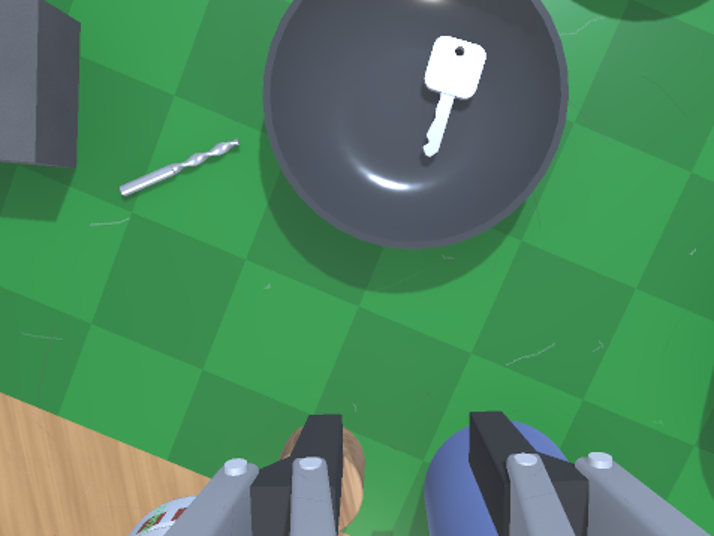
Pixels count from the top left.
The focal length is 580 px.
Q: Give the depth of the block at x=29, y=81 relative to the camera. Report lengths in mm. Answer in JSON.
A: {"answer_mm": 230}
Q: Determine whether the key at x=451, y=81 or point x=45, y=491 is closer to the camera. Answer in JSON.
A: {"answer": "key at x=451, y=81"}
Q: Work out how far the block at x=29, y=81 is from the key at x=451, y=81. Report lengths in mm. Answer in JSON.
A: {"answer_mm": 168}
